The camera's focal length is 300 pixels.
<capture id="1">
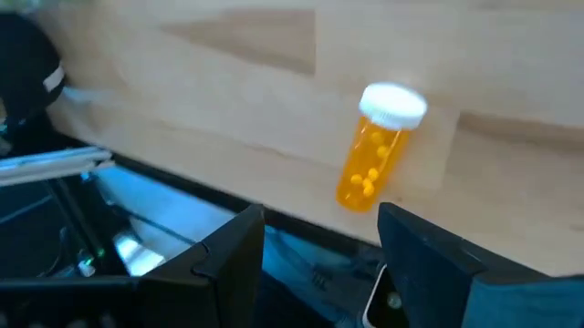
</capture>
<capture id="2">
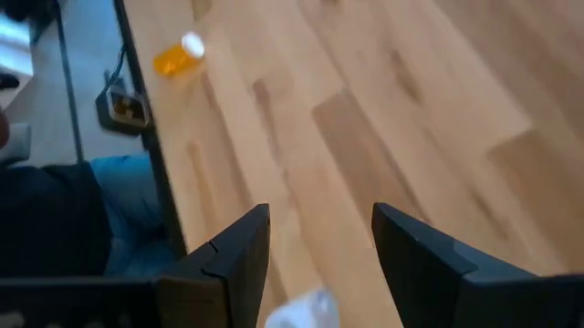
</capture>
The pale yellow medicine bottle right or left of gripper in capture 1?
right
